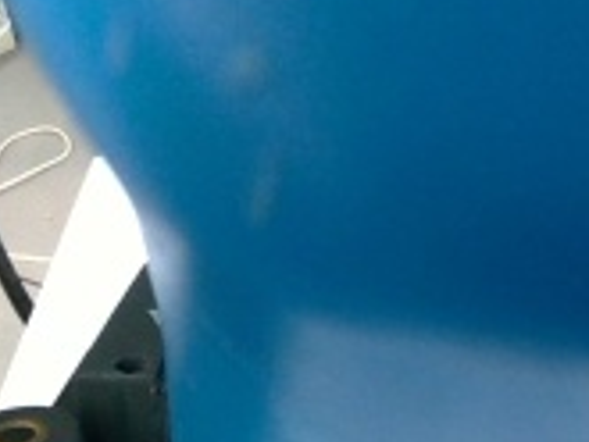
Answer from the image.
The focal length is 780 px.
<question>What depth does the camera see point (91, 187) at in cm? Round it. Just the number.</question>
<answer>50</answer>
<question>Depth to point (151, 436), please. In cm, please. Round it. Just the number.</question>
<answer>8</answer>
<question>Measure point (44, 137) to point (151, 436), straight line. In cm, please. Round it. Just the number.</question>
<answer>187</answer>
